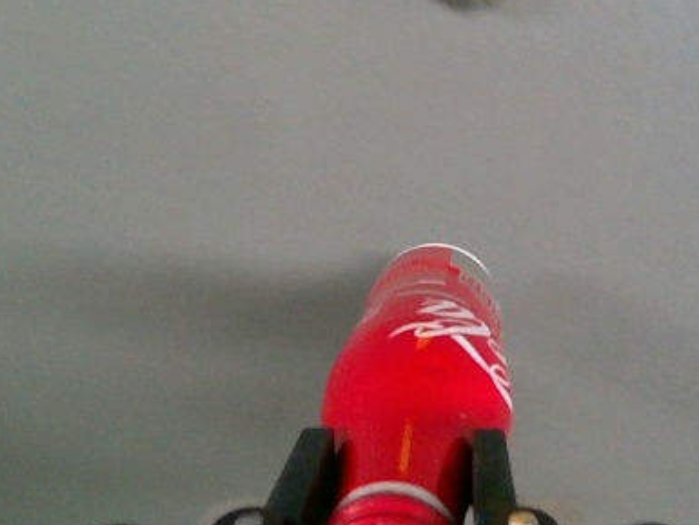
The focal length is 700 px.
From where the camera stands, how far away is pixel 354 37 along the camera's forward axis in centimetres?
34.1

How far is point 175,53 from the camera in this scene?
13.93 inches

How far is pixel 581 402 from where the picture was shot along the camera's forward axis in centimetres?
38.1

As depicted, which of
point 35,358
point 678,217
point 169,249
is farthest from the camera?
point 35,358

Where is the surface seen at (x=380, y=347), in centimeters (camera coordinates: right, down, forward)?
(0.8, 2.0, 17.0)

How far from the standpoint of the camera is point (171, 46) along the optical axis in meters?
0.35

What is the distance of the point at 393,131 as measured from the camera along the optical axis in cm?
35.2

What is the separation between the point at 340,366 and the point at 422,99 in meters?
0.20

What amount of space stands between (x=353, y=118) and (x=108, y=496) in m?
0.26

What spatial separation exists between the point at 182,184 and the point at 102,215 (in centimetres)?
4.6

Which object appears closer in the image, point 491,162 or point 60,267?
point 491,162

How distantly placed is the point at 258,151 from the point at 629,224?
0.640 ft

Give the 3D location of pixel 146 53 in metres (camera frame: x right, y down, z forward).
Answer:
(-0.100, -0.104, 0.356)

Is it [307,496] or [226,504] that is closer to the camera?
[307,496]

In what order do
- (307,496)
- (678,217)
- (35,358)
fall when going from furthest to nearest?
(35,358) → (678,217) → (307,496)

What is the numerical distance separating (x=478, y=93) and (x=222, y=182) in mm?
139

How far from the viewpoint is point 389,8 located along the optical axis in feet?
1.10

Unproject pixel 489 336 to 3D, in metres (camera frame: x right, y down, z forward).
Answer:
(0.038, 0.020, 0.188)

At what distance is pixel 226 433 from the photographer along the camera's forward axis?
0.41 meters

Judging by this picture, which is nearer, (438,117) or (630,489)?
(438,117)

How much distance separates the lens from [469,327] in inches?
7.18

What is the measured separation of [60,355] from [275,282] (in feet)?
0.42

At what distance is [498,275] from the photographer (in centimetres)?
36.6
